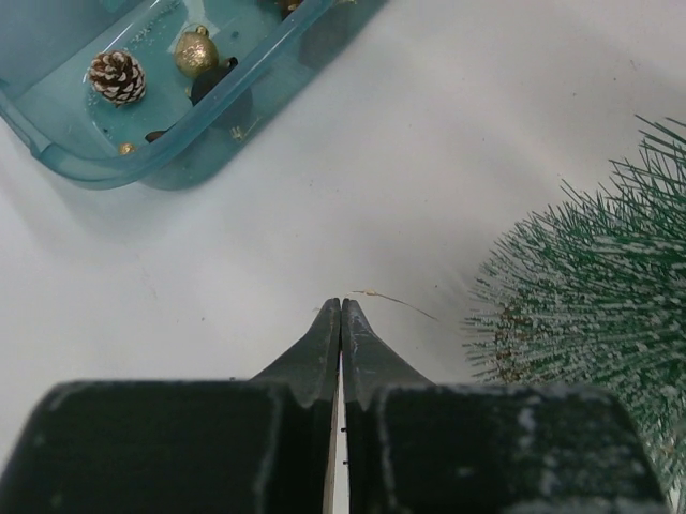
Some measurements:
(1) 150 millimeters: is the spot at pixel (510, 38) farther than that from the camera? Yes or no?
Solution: yes
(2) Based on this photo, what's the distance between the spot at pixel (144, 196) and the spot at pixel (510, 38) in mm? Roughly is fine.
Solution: roughly 331 millimeters
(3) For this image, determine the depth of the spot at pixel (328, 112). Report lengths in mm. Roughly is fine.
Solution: roughly 347 millimeters
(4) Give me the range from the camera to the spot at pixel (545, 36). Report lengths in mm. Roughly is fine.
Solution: roughly 332 millimeters
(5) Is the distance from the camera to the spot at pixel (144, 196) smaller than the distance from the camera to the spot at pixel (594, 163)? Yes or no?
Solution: no
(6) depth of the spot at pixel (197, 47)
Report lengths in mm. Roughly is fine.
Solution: roughly 355 millimeters
